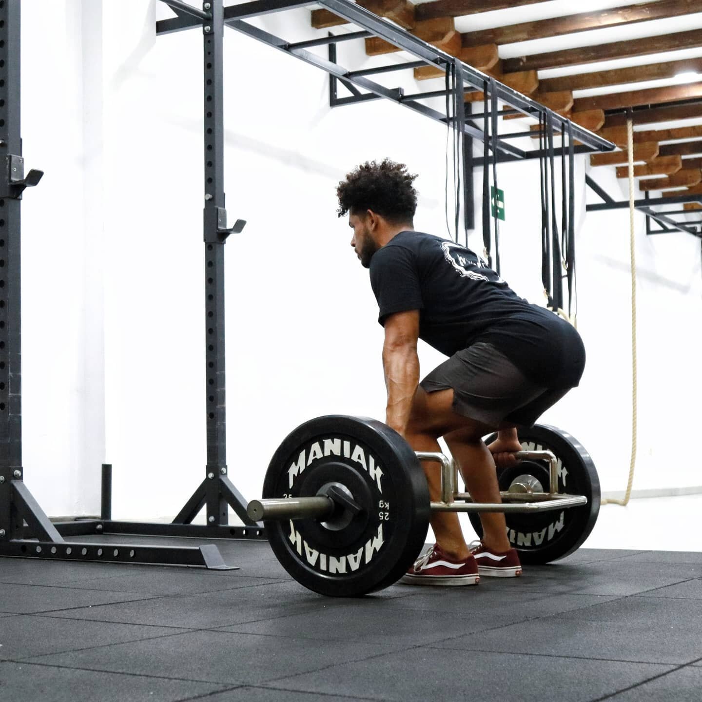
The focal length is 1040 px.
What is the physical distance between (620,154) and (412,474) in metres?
6.79

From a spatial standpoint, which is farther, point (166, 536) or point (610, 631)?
point (166, 536)

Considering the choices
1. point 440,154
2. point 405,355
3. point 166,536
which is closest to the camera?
point 405,355

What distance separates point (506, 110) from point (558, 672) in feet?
16.3

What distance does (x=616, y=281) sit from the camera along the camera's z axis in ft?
29.4

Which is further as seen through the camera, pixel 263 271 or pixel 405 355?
pixel 263 271

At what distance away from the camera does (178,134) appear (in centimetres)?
461

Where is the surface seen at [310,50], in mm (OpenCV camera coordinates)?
(-212, -1579, 5496)

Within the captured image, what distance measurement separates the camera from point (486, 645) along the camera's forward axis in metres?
1.67

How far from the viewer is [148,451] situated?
4.39 m

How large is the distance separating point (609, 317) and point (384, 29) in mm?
4936

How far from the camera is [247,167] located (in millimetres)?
5000

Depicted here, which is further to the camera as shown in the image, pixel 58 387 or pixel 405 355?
pixel 58 387

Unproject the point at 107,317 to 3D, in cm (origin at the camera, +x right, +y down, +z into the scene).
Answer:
(-98, -14, 421)

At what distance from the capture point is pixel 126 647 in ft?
5.54

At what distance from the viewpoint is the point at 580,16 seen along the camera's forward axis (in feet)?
18.1

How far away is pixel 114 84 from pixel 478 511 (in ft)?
8.95

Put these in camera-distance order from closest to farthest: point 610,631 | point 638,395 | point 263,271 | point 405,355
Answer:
point 610,631 → point 405,355 → point 263,271 → point 638,395

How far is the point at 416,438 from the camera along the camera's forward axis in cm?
245

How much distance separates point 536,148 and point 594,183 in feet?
3.24

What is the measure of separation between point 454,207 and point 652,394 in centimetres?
393

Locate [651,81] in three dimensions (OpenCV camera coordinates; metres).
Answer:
(1.90, -1.71, 6.62)

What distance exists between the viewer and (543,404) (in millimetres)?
2576
